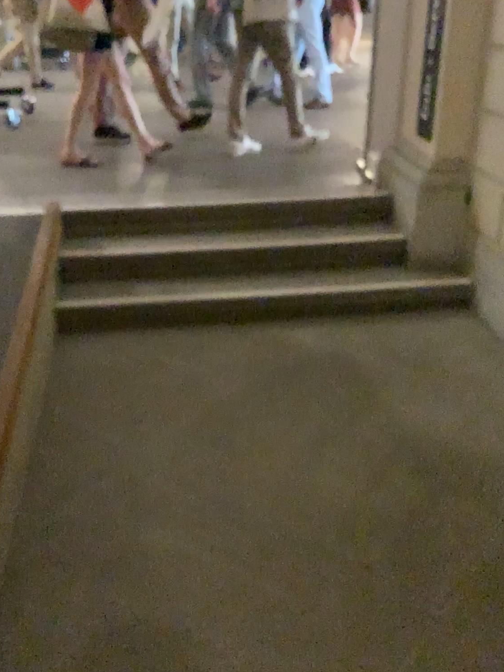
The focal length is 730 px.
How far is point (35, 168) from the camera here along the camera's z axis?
4654 millimetres

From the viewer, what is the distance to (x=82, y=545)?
84.8 inches

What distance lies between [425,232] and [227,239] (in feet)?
3.40

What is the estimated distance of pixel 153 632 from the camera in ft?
6.11

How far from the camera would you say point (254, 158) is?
4912 millimetres

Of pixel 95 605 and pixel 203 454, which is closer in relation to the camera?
pixel 95 605

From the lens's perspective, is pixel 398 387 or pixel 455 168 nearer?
pixel 398 387

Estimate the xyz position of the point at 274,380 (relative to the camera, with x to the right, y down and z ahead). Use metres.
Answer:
(0.09, 0.19, 3.06)

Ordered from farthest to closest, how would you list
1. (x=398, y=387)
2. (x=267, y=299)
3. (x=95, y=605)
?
(x=267, y=299), (x=398, y=387), (x=95, y=605)

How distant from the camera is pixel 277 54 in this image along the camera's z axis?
191 inches

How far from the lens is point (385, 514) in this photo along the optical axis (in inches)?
89.9

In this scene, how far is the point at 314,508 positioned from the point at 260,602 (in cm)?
43

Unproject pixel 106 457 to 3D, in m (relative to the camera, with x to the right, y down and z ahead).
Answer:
(-0.51, 0.43, 2.55)

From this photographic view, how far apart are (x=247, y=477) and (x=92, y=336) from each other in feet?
4.24

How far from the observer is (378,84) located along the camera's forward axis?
4.06 m

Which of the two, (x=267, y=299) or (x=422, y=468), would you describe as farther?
(x=267, y=299)

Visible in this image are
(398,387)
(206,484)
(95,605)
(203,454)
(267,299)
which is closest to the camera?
(95,605)

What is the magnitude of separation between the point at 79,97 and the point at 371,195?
76.8 inches

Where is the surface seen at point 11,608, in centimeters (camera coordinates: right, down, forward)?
(-64, 73, 192)

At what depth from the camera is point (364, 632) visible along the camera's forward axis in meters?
1.87

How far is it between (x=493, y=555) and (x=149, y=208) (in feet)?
8.45

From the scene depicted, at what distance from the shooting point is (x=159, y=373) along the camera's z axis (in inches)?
122

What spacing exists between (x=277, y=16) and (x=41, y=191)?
6.05 feet
